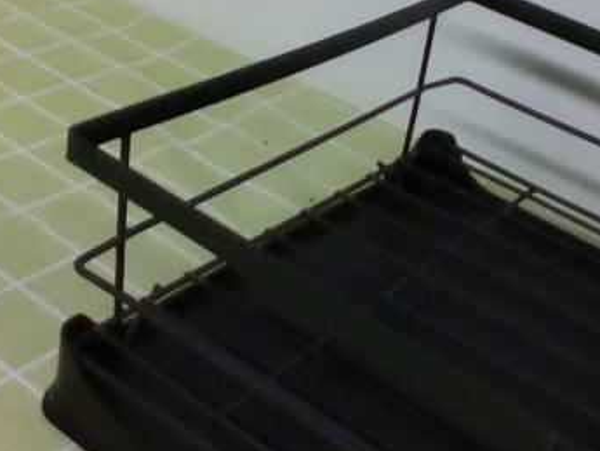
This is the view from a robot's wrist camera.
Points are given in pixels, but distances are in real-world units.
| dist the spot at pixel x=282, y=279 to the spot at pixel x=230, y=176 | 26.9 centimetres |
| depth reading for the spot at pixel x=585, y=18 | 58.4 centimetres |
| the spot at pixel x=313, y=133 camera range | 68.1 centimetres |
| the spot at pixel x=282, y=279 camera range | 35.7 centimetres |
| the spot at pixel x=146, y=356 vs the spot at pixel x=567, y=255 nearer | the spot at pixel x=146, y=356 |
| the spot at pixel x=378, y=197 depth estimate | 61.4 centimetres |
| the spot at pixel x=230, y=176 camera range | 62.0 centimetres |
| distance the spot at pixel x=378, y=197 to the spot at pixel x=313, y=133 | 8.8 centimetres |
